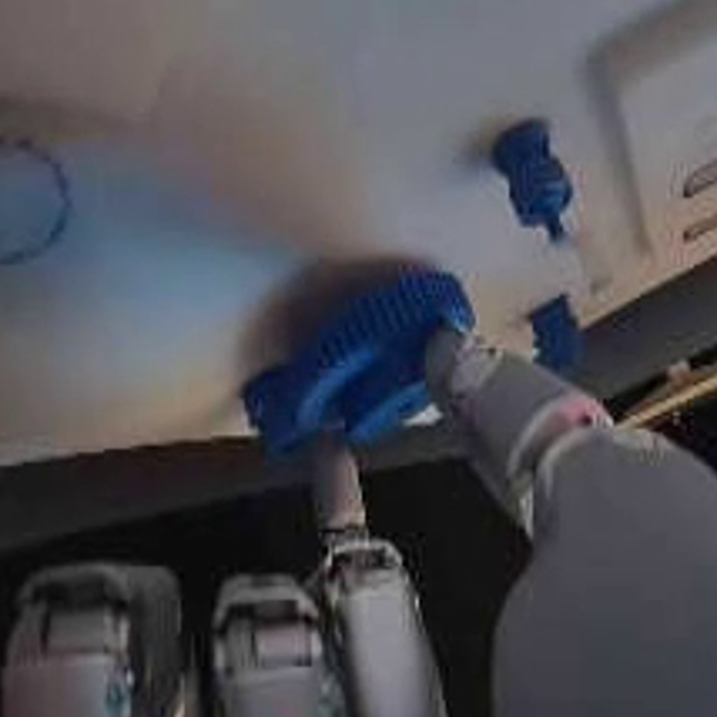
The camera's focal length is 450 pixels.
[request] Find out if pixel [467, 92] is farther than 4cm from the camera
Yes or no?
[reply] Yes.
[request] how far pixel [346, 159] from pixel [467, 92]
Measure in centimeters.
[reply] That's roughly 2.5cm.
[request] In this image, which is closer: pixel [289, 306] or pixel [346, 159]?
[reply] That would be pixel [346, 159].
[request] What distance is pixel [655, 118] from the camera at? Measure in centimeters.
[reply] About 8.8cm from the camera.
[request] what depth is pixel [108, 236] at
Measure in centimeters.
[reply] Roughly 8.2cm from the viewpoint.
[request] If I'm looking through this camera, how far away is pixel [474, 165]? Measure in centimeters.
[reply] It's 10.4cm away.
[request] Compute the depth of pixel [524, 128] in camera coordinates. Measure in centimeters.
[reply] 9.6cm or so.
